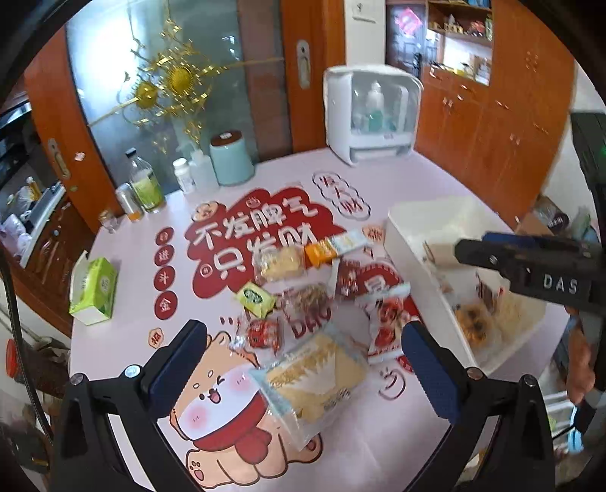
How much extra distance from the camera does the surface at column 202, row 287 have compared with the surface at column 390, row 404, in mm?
143 millimetres
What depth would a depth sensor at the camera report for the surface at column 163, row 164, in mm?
579 millimetres
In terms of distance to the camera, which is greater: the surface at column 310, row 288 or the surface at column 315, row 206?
The surface at column 315, row 206
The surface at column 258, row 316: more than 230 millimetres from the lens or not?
Yes
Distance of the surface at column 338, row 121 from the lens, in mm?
553 millimetres
